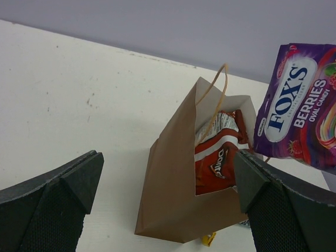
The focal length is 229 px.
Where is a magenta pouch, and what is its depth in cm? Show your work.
Position in the image: (315, 121)
Opposite edges: (306, 163), (310, 44)
Span in pixels = sqrt((310 - 306)^2 + (163 - 44)^2) = 119 px
True span ≈ 12.5 cm
Distance = focal length * true span / span in pixels = 229 * 12.5 / 119 = 24.1 cm
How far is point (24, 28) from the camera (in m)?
0.626
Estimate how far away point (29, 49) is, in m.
0.597
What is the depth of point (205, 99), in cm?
40.9
